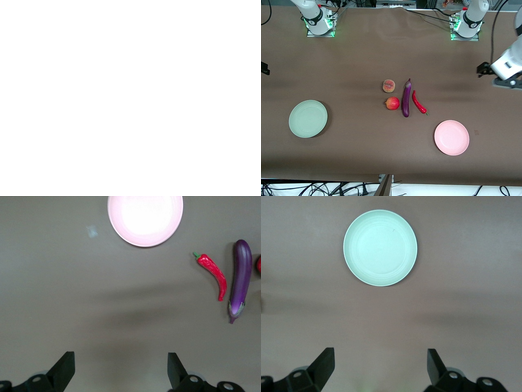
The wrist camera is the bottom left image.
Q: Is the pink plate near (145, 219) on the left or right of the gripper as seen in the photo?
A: The side of the gripper that the pink plate near (145, 219) is on is the right.
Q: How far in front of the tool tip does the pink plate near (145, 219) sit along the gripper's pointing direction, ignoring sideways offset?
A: The forward distance from the fingertips along the gripper's axis to the pink plate near (145, 219) is 29.7 centimeters.
